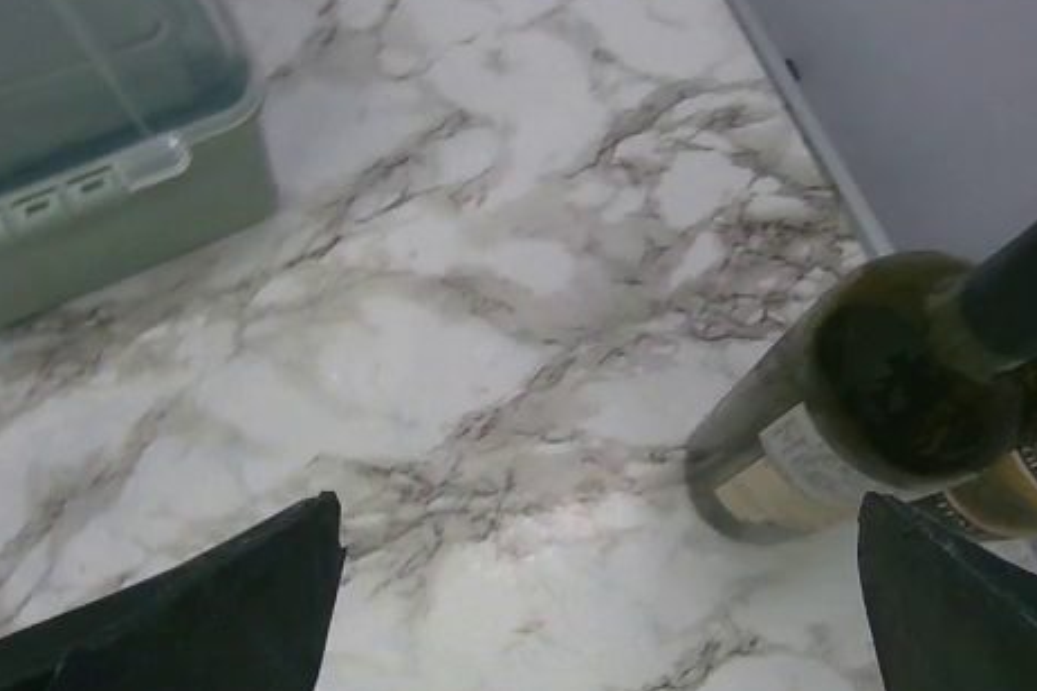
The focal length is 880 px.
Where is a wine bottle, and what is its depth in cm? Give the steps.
Position in the image: (885, 393)
Edge pixels: (886, 256), (1021, 410)
Size in pixels = sqrt((1021 - 886)^2 + (410 - 256)^2) = 205 px
Real size: about 5.9 cm
Depth = focal length * real size / size in pixels = 880 * 5.9 / 205 = 25.3 cm
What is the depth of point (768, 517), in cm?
35.7
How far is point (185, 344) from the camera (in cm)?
42.0
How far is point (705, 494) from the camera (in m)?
0.401
